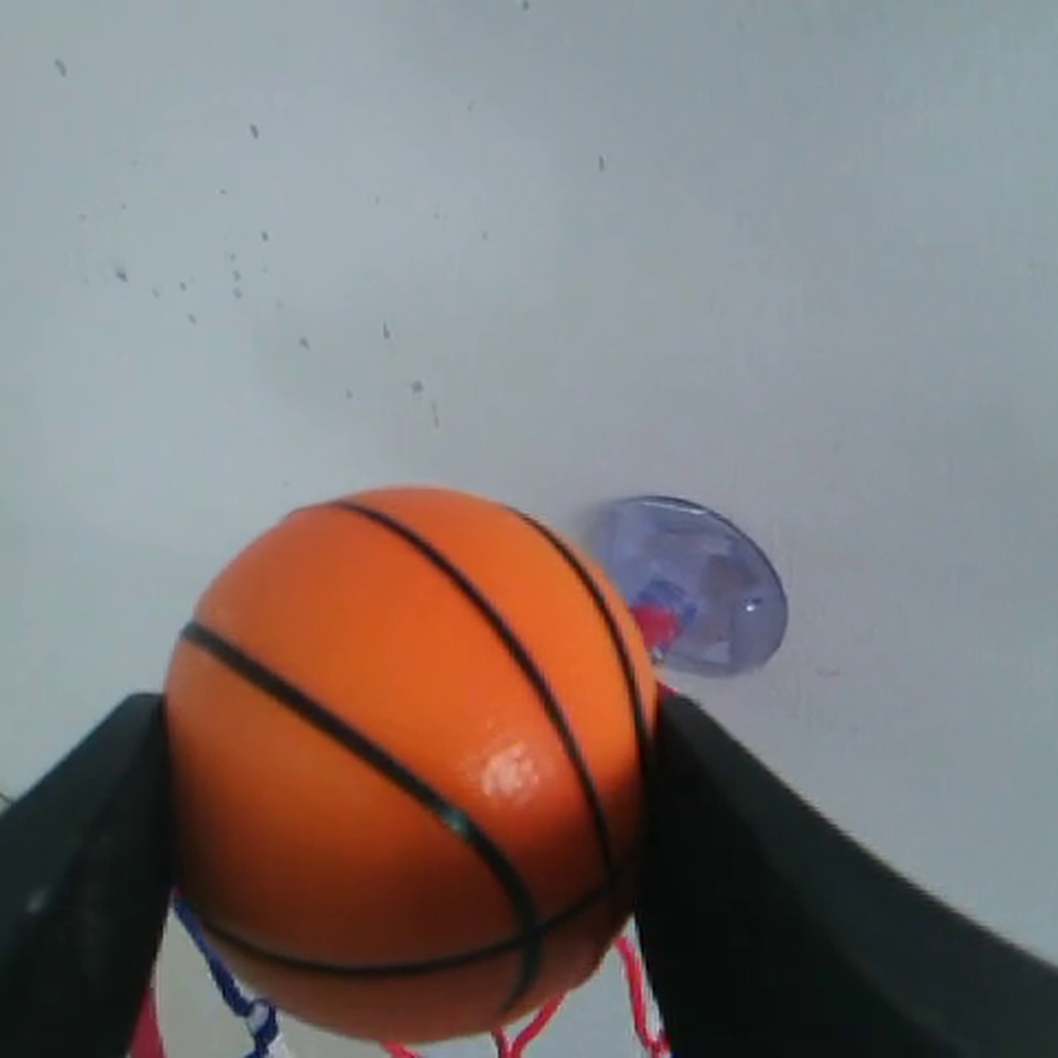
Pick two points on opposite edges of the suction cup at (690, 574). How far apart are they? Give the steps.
True span ≈ 4.3 cm
Opposite edges: (642, 496), (749, 671)
Apparent span = √((749 - 642)² + (671 - 496)²) = 205 px
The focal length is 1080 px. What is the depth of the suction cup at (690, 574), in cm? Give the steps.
Distance = focal length × true span / apparent span = 1080 × 4.3 / 205 = 22.7 cm
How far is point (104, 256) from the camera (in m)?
0.28
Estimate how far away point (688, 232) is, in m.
0.19
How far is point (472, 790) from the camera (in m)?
0.10
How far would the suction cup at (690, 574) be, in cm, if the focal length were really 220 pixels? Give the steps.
Distance = focal length × true span / apparent span = 220 × 4.3 / 205 = 4.6 cm
